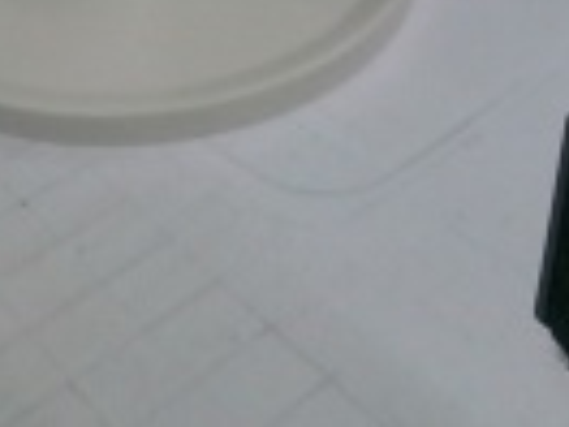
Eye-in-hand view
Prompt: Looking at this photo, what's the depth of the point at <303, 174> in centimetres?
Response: Its depth is about 27.6 centimetres.

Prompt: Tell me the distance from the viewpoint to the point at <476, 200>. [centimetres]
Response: Close to 27.3 centimetres.

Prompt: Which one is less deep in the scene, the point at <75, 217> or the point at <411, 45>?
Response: The point at <75, 217>.

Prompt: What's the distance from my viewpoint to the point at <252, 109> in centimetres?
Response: It's about 28.6 centimetres away.

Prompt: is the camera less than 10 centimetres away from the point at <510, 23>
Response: No

